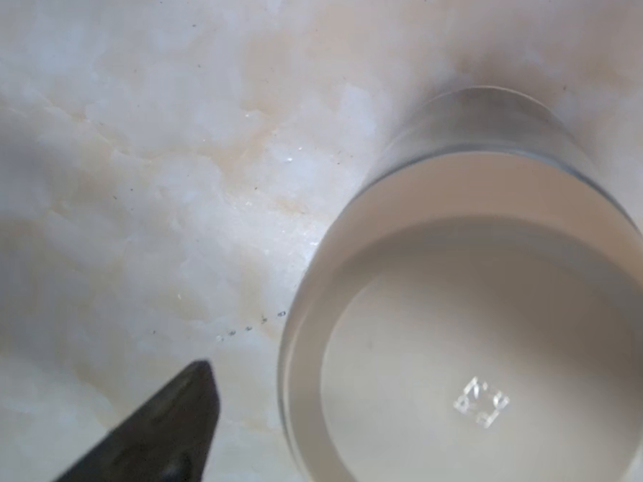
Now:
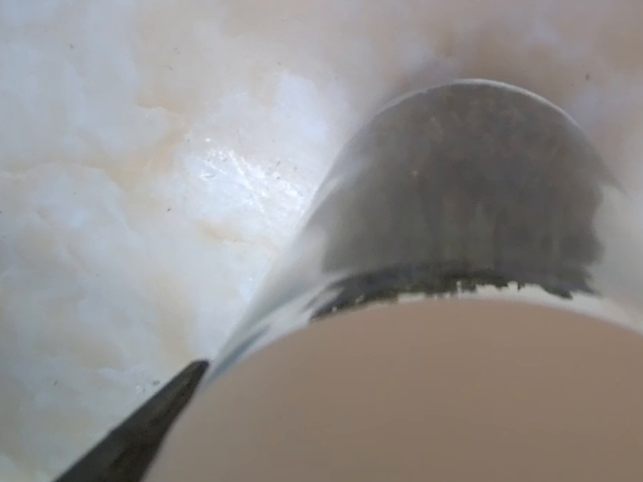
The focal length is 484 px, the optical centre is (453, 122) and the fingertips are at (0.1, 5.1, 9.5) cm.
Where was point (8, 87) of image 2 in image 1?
[150, 95]
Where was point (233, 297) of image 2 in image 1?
[298, 259]
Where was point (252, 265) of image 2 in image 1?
[315, 232]
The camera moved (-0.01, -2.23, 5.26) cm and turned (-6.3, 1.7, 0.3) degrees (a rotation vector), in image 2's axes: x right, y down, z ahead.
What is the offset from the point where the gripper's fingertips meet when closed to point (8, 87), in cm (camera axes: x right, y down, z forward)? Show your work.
In image 1: (150, 95)
Lens distortion: small
Without the rotation = (150, 95) rotated by (6.3, -1.7, -0.3) degrees = (125, 42)
Disparity in x = 125 - 8 = 117 px
Pixels from centre = 125 - 453 = -328 px
Depth = (focal length × move right - pixels from centre × move ahead) / disparity = (484 × (-0.01) - (-328) × 5.26) / 117 = (-4.84 - (-1725.28)) / 117 = 1720.44 / 117 = 14.7 cm
Right of the camera = (x - centre x) × depth / focal length = (8 - 453) × 14.7 / 484 = -13.5 cm
Down from the camera = (y - centre y) × depth / focal length = (87 - 122) × 14.7 / 484 = -1.1 cm
From the fingertips = (right, down, depth) - fingertips = (-13.5, -1.1, 14.7) - (0.1, 5.1, 9.5) = (-13.6, -6.2, 5.2) cm
If I closed now, would that point be between the fingertips? no
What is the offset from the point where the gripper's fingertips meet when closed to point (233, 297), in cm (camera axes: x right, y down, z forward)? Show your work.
In image 1: (298, 259)
Lens distortion: small
Without the rotation = (298, 259) rotated by (6.3, -1.7, -0.3) degrees = (287, 205)
Disparity in y = 205 - 297 = -92 px
Pixels from centre = 205 - 122 = 83 px
Depth = (focal length × move down - pixels from centre × move ahead) / disparity = (484 × (-2.23) - 83 × 5.26) / (-92) = (-1079.32 - 436.58) / (-92) = -1515.9 / (-92) = 16.5 cm
Right of the camera ≈ -7.5 cm
Down from the camera ≈ 5.6 cm
From the fingertips = (right, down, depth) - fingertips = (-7.5, 5.6, 16.5) - (0.1, 5.1, 9.5) = (-7.6, 0.5, 7.0) cm
If I closed now, would that point be between the fingertips? no
